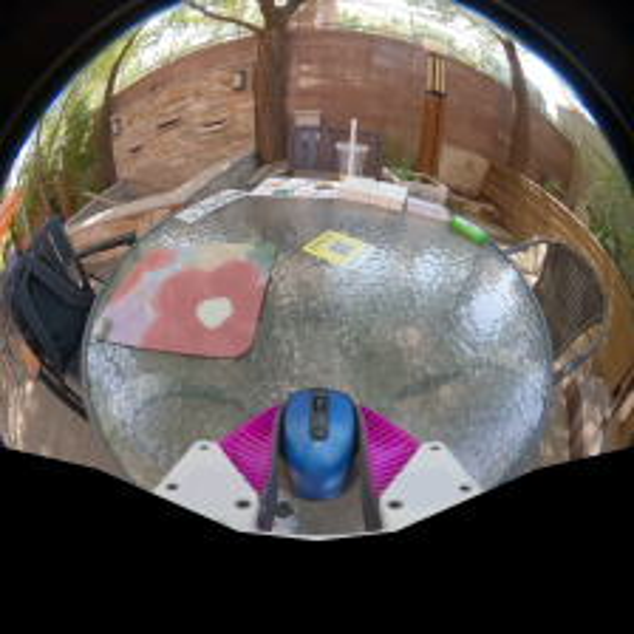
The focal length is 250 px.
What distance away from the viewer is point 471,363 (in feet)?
0.76

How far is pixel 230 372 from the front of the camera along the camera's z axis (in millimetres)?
221

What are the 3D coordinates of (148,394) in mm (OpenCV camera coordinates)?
(-168, 78, 195)

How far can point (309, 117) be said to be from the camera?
2340mm

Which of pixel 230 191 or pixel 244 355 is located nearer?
pixel 244 355

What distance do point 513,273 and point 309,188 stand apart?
1.656 feet

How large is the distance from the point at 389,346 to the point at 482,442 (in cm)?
14.3

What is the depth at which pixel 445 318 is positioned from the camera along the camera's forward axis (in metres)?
0.28

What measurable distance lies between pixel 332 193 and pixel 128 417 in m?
0.57

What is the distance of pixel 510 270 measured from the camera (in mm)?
372

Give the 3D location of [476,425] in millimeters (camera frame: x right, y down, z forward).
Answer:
(153, 105, 183)

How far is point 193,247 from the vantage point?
1.207 ft

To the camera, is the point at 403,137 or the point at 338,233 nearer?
the point at 338,233

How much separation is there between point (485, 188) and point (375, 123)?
6.024 ft

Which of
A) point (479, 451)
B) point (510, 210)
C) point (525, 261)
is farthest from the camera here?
point (510, 210)

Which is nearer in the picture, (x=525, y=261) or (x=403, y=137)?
(x=525, y=261)

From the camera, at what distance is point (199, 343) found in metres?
0.24

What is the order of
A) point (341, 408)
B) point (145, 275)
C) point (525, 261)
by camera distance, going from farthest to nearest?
1. point (525, 261)
2. point (145, 275)
3. point (341, 408)

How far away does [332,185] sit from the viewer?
0.58 m

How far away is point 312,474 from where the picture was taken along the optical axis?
0.353ft

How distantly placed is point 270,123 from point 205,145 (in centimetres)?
96.8

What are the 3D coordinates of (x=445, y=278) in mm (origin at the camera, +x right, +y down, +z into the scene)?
(191, -56, 331)

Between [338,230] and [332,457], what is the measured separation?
367mm
